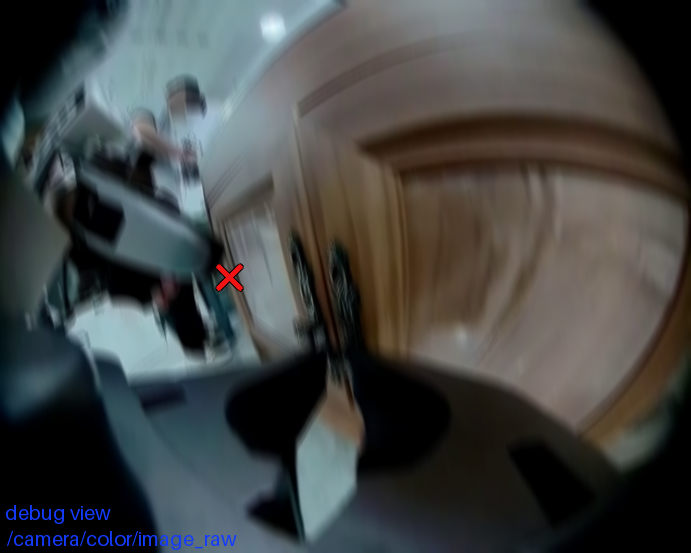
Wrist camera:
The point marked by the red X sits 28.9cm from the camera.
